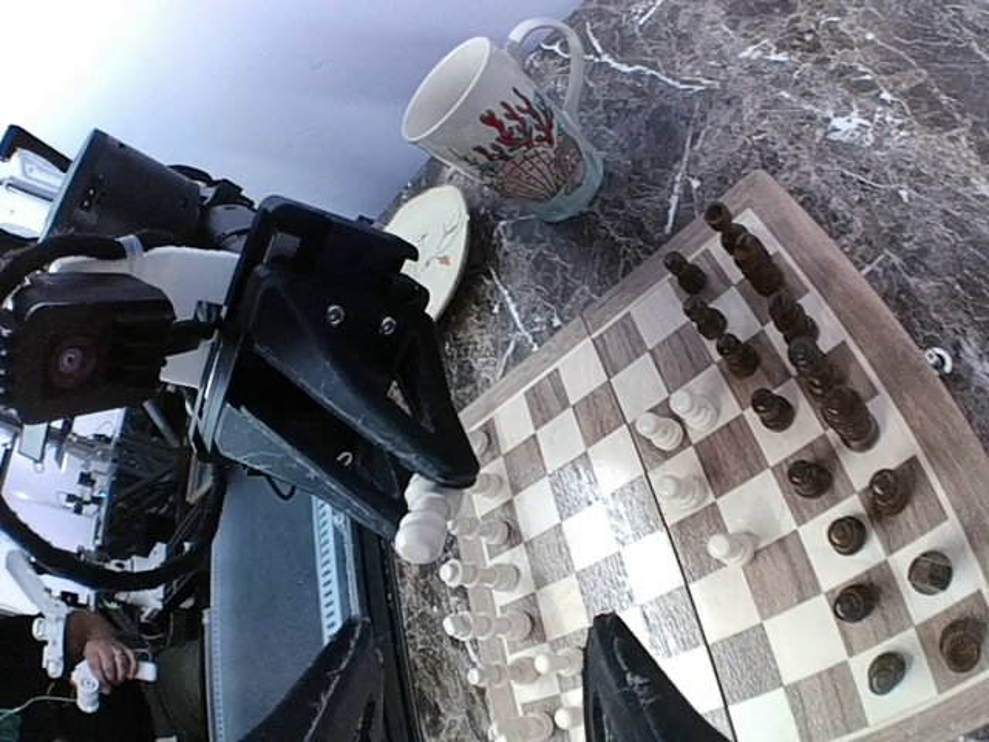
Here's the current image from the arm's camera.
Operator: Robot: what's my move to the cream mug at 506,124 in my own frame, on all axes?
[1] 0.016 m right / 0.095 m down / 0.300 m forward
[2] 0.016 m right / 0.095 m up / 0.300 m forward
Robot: 2
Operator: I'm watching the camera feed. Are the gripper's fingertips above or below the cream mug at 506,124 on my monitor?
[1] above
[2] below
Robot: 2
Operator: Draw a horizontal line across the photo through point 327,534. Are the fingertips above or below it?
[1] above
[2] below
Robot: 2
